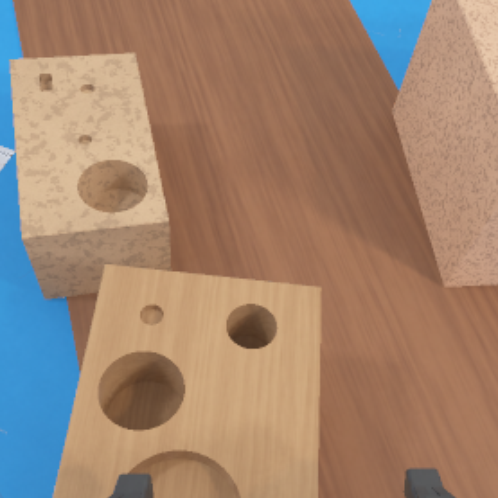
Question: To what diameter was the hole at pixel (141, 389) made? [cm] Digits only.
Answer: 3

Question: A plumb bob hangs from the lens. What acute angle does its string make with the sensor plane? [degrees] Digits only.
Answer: 55

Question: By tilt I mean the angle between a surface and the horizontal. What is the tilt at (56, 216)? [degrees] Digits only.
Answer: 0

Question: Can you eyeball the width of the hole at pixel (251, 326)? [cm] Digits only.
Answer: 2

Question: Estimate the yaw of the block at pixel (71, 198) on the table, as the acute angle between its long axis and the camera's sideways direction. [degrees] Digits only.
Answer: 78

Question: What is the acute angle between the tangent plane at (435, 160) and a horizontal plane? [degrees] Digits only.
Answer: 90

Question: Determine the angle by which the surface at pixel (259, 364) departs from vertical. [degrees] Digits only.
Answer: 90

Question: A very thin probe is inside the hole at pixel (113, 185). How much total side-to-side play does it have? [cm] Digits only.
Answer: 3

